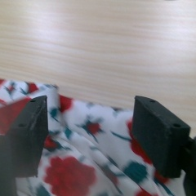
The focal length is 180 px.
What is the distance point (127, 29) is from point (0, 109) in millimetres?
190

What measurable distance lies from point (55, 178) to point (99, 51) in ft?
0.503

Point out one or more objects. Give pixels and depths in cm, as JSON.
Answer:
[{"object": "cloth", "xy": [77, 172], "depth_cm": 13.4}]

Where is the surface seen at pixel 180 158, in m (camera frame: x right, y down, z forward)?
(0.033, 0.024, 0.076)

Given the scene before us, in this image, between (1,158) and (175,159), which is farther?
(175,159)

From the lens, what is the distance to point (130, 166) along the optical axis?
130 millimetres

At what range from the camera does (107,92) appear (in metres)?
0.191

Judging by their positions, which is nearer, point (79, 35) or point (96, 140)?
point (96, 140)

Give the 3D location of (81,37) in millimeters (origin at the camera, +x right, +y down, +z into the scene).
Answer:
(-23, -82, 239)

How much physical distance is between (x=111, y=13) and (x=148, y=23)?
0.057m

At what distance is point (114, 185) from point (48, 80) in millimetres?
130

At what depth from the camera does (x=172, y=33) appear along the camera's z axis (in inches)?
9.26

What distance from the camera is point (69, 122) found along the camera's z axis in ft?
0.513

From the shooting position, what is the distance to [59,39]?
0.239 metres

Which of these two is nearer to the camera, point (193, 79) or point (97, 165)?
point (97, 165)

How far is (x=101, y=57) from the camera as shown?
218 mm

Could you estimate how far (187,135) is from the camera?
7.5cm

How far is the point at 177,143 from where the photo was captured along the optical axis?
0.075 m
